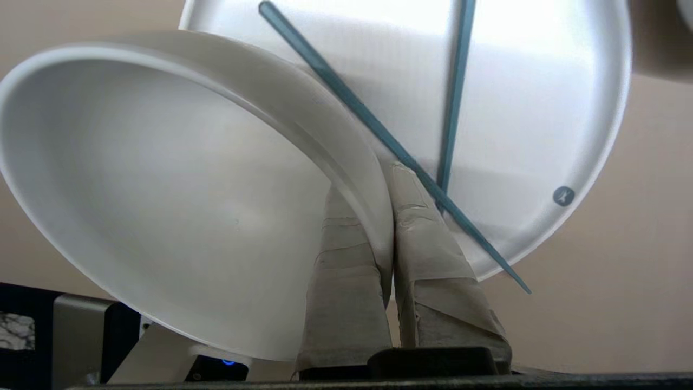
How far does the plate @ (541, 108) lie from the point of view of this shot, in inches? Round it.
8
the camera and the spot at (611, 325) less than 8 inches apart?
no
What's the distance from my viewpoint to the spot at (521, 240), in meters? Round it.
0.24
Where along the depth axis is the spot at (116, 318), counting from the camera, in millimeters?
316
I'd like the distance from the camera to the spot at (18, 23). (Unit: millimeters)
174
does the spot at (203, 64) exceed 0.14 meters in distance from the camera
no
